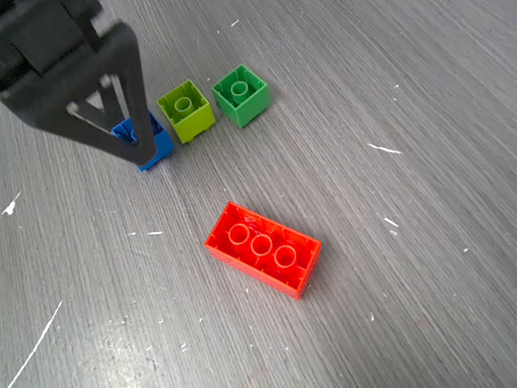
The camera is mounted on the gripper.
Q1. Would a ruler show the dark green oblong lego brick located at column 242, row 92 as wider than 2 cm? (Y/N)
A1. Y.

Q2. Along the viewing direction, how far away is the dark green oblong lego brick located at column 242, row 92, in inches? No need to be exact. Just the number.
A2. 10

